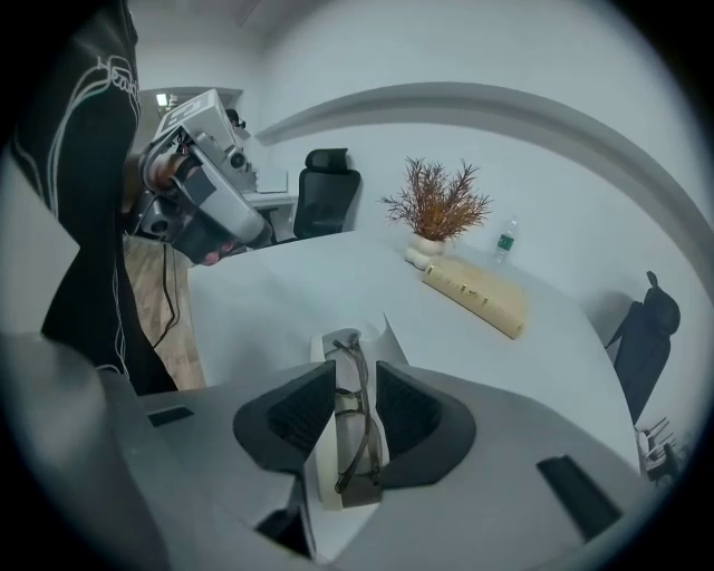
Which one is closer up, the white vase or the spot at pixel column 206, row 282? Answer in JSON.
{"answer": "spot at pixel column 206, row 282"}
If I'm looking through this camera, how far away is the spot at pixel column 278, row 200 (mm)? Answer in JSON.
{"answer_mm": 1332}
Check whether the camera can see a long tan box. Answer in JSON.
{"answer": true}
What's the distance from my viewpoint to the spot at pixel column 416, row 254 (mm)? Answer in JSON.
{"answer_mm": 415}
